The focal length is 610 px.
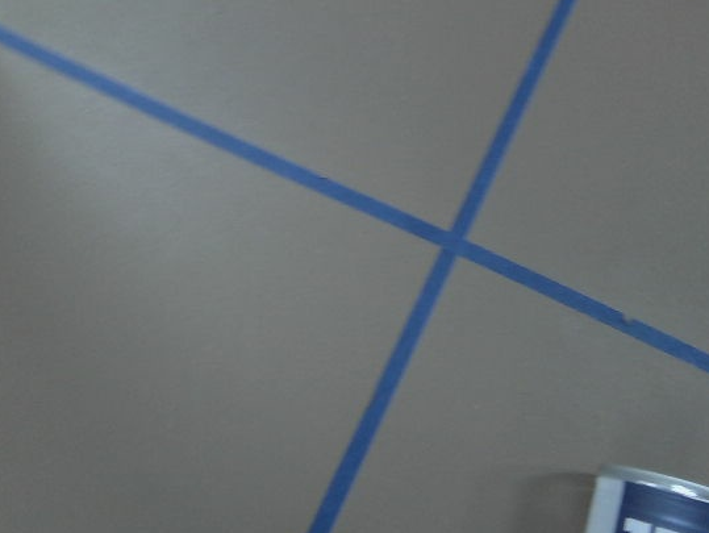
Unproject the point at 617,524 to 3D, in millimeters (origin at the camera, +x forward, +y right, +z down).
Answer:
(263, 114, 112)

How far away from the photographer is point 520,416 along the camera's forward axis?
11.59 inches

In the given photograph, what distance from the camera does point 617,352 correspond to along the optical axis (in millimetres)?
305

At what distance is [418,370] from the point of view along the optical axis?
0.977ft

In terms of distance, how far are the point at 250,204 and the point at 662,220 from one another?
0.22 meters

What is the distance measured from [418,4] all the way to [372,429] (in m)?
0.24

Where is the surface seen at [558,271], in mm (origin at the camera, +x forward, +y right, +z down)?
(315, 105, 3)

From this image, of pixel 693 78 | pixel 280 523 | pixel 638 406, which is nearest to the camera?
pixel 280 523

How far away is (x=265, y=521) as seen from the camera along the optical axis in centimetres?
27.6

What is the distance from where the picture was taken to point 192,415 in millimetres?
286

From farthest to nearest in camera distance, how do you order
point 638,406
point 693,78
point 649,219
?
point 693,78, point 649,219, point 638,406

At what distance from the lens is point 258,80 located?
1.099 feet

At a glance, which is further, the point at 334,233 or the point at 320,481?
the point at 334,233

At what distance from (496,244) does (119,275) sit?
192 mm

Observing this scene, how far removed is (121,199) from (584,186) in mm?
243

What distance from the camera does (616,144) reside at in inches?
13.24

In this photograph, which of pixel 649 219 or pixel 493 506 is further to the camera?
pixel 649 219

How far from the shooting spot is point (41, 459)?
0.28 meters

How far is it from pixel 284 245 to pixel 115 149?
104 mm

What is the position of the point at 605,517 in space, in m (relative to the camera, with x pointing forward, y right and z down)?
(0.267, 0.110, 0.111)

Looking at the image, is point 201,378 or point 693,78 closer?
point 201,378

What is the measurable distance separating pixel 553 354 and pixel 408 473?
9.2 centimetres

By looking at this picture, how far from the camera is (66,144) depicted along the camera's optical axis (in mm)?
319
